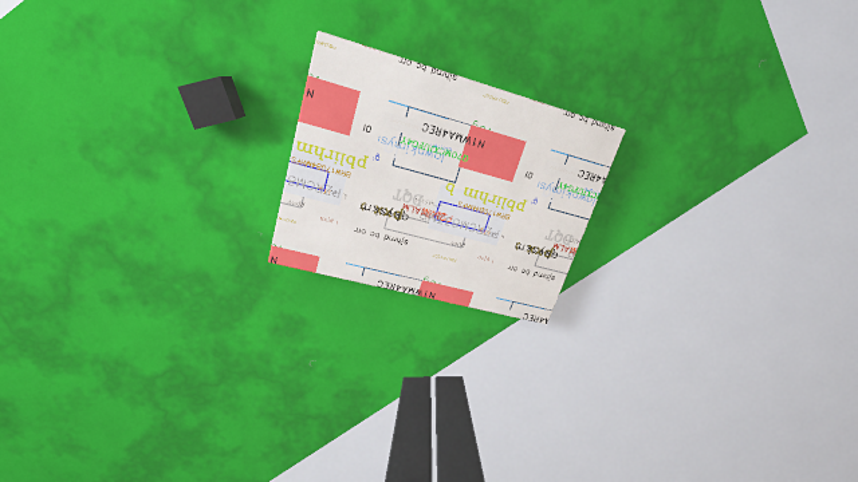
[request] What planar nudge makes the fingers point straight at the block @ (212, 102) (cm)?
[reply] 12.9 centimetres left and 4.7 centimetres up.
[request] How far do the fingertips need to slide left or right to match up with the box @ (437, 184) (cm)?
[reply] 0.5 centimetres right.
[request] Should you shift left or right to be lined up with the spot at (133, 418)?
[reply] Left.
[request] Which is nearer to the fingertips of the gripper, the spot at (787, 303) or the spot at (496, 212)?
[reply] The spot at (496, 212).
